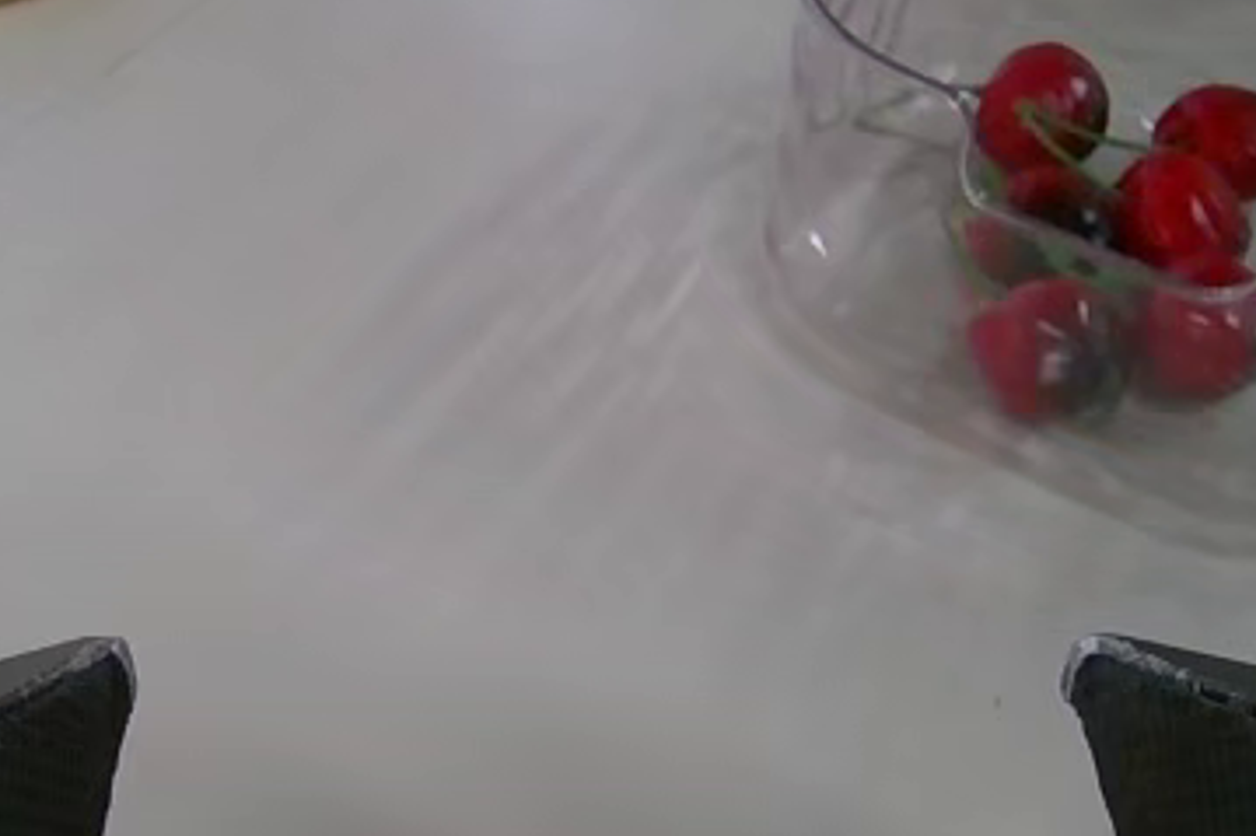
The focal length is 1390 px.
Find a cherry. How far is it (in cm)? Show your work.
Pixel: (1047, 89)
Edges: (978, 119), (1104, 89)
Span in the image = sqrt((1104 - 978)**2 + (119 - 89)**2) = 130 px
Physical span ~ 2.9 cm
Depth = focal length * physical span / span in the image = 1390 * 2.9 / 130 = 31.0 cm
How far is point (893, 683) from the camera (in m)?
0.244
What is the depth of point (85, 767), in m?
0.090
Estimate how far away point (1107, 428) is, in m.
0.282
